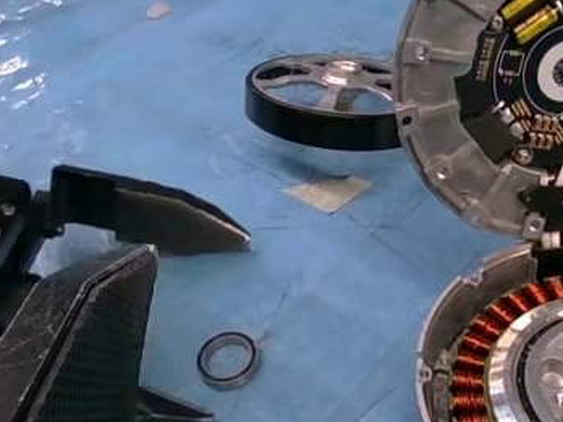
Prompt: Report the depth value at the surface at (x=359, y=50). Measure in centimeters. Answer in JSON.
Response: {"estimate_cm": 36.2}

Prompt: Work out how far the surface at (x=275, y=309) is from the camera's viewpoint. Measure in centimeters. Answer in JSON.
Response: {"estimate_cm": 22.3}

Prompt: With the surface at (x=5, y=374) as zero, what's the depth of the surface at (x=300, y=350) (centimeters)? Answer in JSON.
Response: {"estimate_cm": 14.2}

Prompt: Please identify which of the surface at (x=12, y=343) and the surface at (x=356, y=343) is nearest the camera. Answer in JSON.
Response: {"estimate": "surface at (x=12, y=343)"}

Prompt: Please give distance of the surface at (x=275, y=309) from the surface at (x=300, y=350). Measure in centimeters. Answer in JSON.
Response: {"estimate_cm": 2.0}

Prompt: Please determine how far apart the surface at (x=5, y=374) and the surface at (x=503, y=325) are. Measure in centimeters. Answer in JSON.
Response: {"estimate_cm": 13.6}

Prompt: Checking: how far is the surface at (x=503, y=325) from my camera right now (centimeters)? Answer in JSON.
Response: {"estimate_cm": 17.0}

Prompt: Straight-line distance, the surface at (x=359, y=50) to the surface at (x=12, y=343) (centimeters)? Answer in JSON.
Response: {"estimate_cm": 31.9}

